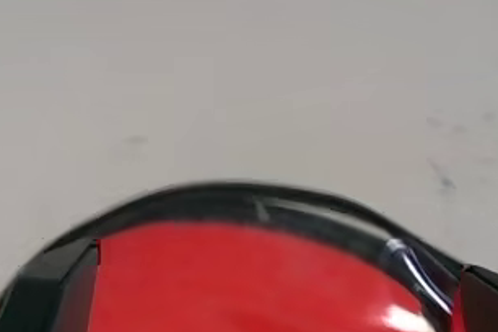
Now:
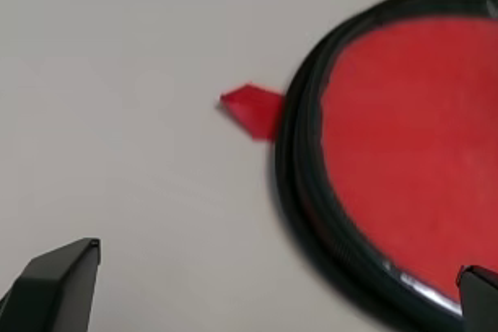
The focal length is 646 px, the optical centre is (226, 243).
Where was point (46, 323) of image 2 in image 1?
on the gripper
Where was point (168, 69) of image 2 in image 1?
hidden
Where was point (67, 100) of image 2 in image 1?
out of view
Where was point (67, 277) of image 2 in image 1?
on the gripper
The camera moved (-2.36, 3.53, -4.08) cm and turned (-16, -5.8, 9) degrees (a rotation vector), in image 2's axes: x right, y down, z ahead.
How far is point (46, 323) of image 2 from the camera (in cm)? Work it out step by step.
In image 1: it moves with the camera, so can't triangulate
Estimated depth ≈ 9.3 cm
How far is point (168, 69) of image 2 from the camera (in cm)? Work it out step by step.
In image 1: hidden, so can't triangulate
Estimated depth ≈ 29.1 cm
